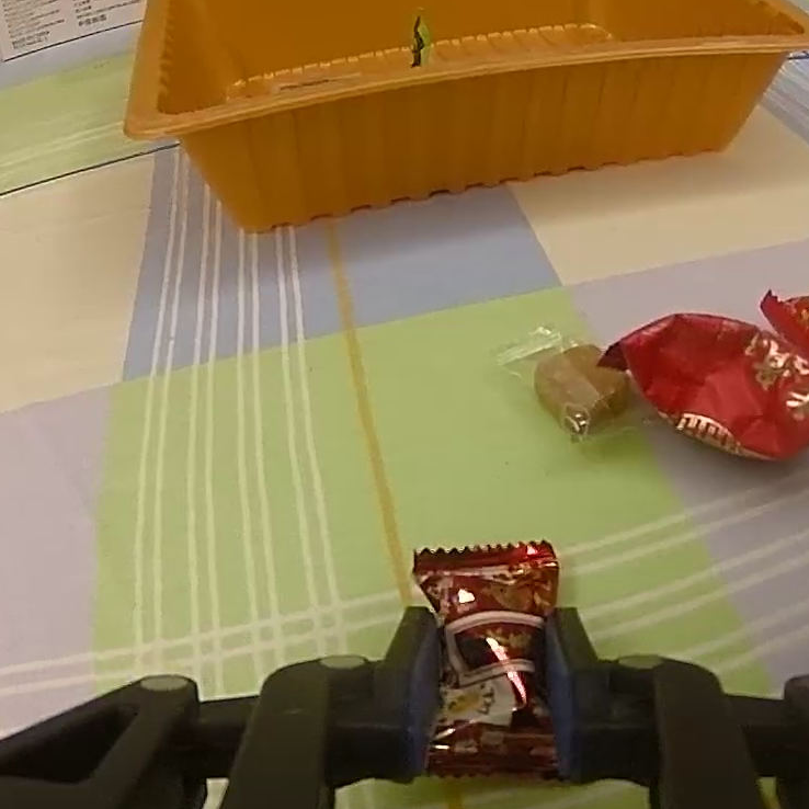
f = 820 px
The orange tray at pixel x=288, y=112 and the small red candy at pixel x=727, y=384 sit about 168 mm from each other.
The estimate for the length of the small red candy at pixel x=727, y=384 is 48 mm.
The depth at the orange tray is 253 mm.
